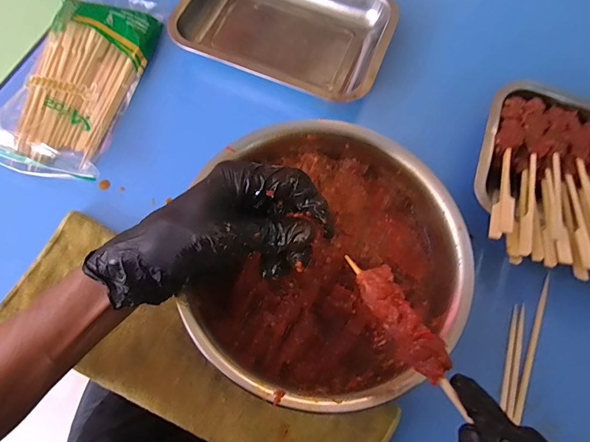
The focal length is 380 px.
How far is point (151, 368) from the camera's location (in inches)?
13.62

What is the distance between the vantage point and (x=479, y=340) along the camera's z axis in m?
0.396

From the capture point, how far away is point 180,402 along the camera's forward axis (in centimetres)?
33.9

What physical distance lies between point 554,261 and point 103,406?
55.2 cm

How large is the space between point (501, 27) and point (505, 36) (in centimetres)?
1.9

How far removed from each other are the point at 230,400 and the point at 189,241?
186 mm

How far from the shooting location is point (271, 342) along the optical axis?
329 mm

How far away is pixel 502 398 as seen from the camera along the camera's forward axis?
373mm

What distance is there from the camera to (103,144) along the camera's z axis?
419mm

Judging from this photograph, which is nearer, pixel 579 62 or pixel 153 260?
pixel 153 260

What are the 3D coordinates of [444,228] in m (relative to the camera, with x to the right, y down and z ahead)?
(0.124, 0.006, 0.331)

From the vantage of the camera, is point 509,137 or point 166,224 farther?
point 509,137

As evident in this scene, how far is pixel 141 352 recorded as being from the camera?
0.350 m

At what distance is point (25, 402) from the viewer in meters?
0.267

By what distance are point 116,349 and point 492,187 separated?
16.31 inches

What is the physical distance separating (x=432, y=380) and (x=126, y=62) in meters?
0.468

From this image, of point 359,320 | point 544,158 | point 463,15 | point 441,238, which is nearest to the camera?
point 441,238

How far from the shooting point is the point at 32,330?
0.246 meters

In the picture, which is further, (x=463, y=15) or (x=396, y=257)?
(x=463, y=15)

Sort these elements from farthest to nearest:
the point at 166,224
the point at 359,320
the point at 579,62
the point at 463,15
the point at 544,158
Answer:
1. the point at 463,15
2. the point at 579,62
3. the point at 544,158
4. the point at 359,320
5. the point at 166,224

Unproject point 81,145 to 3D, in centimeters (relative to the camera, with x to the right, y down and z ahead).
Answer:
(-24.5, -8.6, 41.6)

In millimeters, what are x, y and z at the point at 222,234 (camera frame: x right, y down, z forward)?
(-46, 9, 235)

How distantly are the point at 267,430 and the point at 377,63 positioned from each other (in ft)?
1.342
